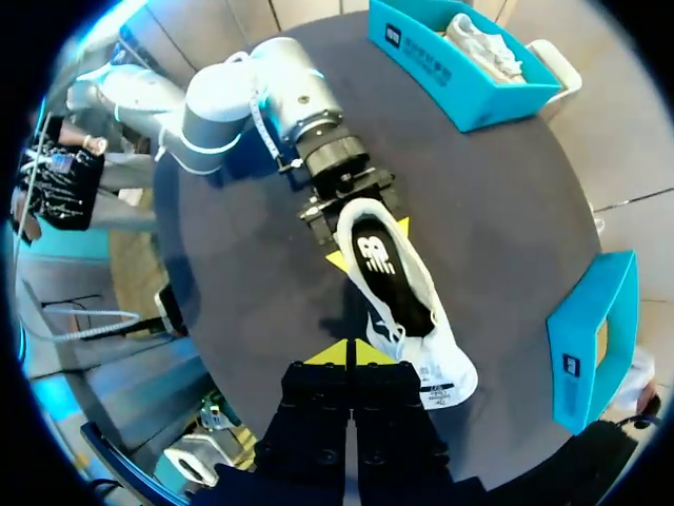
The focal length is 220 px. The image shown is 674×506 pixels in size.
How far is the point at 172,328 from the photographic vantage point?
743 millimetres

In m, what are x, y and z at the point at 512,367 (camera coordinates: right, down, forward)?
(0.312, 0.210, 0.310)

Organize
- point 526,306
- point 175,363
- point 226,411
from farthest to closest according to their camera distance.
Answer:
point 226,411 → point 175,363 → point 526,306

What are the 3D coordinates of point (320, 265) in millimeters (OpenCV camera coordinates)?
(-47, 9, 331)

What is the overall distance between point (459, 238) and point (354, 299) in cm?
19.3

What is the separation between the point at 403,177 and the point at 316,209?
0.511ft

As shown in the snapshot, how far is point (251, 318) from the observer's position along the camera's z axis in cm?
33.1

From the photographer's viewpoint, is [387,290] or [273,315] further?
[273,315]

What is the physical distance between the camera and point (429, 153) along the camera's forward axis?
334 millimetres

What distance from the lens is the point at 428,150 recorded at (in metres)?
0.335

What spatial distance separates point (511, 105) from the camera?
0.840 ft

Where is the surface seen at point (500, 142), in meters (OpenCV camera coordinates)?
(0.303, -0.238, 0.331)

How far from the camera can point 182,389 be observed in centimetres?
43.4

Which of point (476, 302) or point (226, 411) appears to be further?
point (226, 411)

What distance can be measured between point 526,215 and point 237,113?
496 mm

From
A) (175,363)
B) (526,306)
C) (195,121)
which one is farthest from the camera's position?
(175,363)

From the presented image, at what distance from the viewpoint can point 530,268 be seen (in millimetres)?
319

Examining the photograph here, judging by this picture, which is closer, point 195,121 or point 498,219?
point 195,121

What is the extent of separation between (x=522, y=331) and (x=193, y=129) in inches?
24.29

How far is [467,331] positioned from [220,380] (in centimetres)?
45.9

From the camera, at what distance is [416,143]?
336 mm

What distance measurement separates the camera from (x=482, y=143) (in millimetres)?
332

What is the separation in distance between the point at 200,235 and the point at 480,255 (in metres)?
0.496
